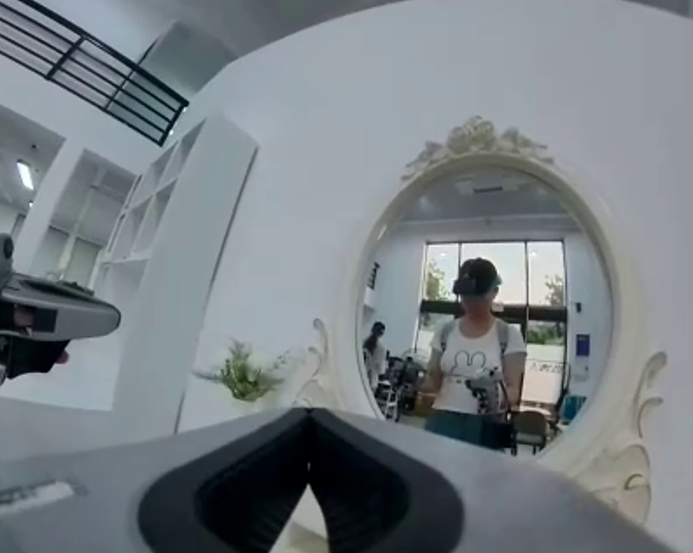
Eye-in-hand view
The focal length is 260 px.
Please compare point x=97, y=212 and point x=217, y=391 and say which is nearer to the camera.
point x=217, y=391
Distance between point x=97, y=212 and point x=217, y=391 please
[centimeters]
404.5 centimeters
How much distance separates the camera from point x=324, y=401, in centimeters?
49.8 centimeters
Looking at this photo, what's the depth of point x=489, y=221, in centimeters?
50.7 centimeters
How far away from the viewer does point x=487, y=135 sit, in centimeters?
47.8 centimeters
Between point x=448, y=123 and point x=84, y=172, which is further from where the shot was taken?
point x=84, y=172
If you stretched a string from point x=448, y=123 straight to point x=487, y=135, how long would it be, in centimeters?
14.0 centimeters
